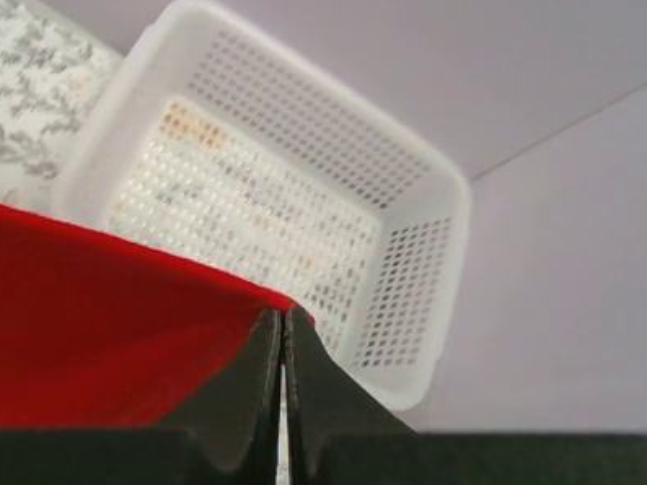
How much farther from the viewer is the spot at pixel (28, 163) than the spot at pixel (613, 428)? Depth difference is 14.3 cm.
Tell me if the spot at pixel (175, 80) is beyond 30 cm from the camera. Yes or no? yes
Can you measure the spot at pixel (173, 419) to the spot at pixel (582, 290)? The distance is about 44.7 cm.
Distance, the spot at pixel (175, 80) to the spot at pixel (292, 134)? Roughly 12.8 cm in a straight line.
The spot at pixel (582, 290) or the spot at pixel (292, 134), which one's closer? The closer one is the spot at pixel (582, 290).
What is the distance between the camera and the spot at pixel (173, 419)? I'd say 8.3 cm.
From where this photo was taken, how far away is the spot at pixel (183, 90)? Looks like 63.2 cm.
